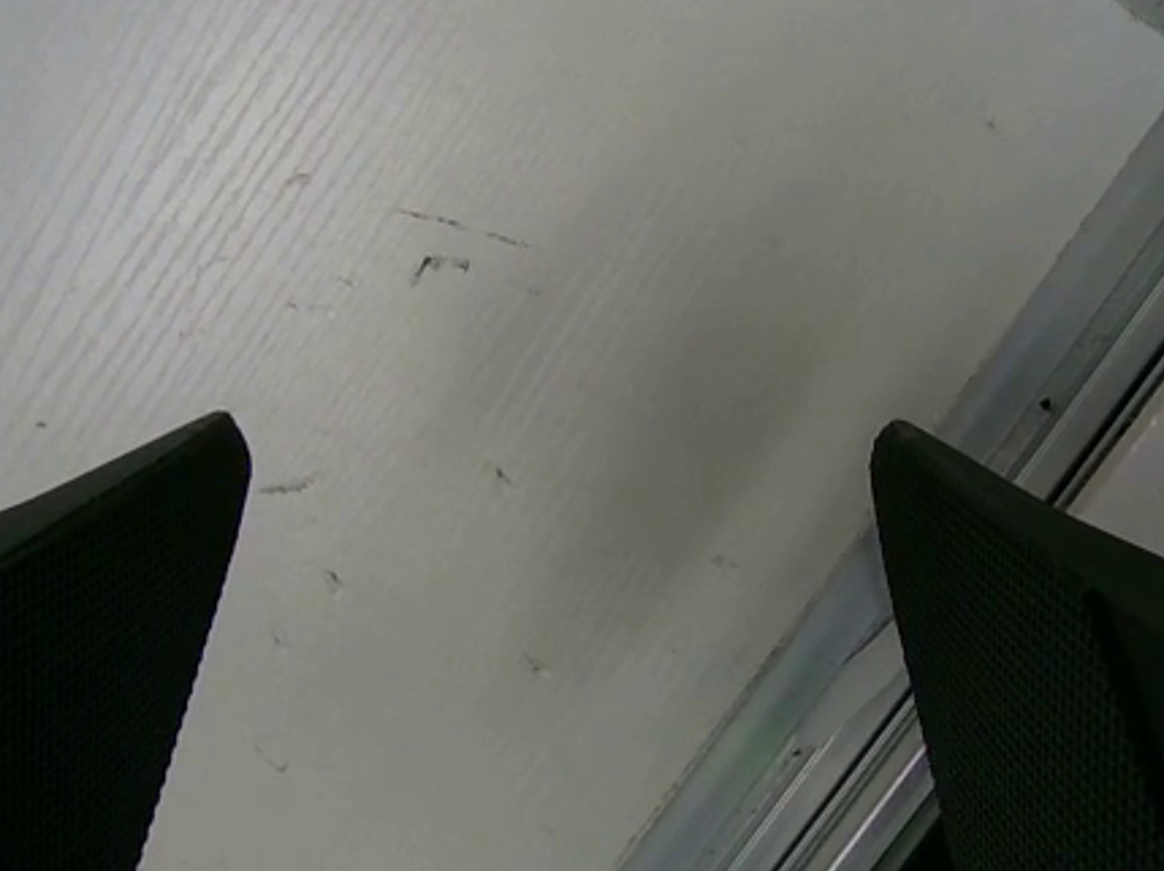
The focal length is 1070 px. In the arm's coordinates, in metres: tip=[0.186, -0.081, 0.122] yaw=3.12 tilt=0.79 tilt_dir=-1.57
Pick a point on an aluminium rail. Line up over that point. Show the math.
Aluminium rail: pixel (1089, 340)
Going straight down, the gripper lands at: (585, 347)
Error right in the image ≈ 0.131 m
Error up in the image ≈ 0.002 m
Image right, in the arm's axes = (cos(yaw), sin(yaw)) = (cos(3.12), sin(3.12)) = (-1.000, 0.022)
Image up, in the arm's axes = (-sin(yaw), cos(yaw)) = (-0.022, -1.000)
Move = error right × image right + error up × image up = 0.131 × (-1.000, 0.022) + 0.002 × (-0.022, -1.000) = (-0.131, 0.001) m
Target = tip + move = (0.186, -0.081) + (-0.131, 0.001) = (0.055, -0.080) m
Distance to move = √((-0.131)² + 0.001²) = 0.131 m
Lined up before the move (within 0.02 m)? 0.131 ≥ 0.02, so no
